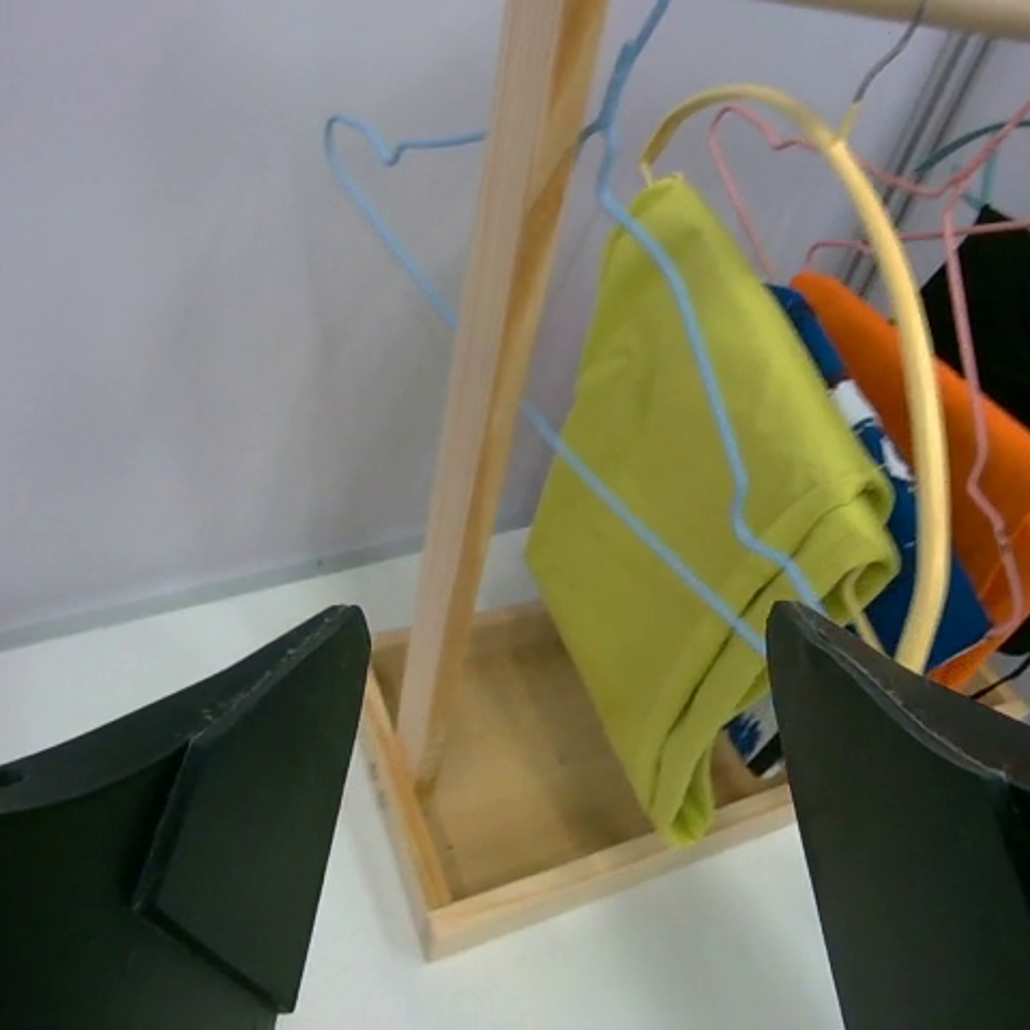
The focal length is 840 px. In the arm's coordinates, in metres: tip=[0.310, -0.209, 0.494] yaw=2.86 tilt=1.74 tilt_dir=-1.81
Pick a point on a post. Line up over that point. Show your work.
Post: at (550, 41)
Going straight down, the gripper lands: below the picture
Error right in the picture ≈ -0.017 m
Error up in the picture ≈ 0.207 m
Picture right, in the arm's axes = (cos(yaw), sin(yaw)) = (cos(2.86), sin(2.86)) = (-0.961, 0.278)
Picture up, in the arm's axes = (-sin(yaw), cos(yaw)) = (-0.278, -0.961)
Move = error right · picture right + error up · picture up = -0.017 · (-0.961, 0.278) + 0.207 · (-0.278, -0.961) = (-0.041, -0.204) m
Goal = tip + move = (0.310, -0.209) + (-0.041, -0.204) = (0.269, -0.413) m
Length of the move = √((-0.041)² + (-0.204)²) = 0.208 m
Already lined up (within 0.02 m)? 0.208 ≥ 0.02, so no
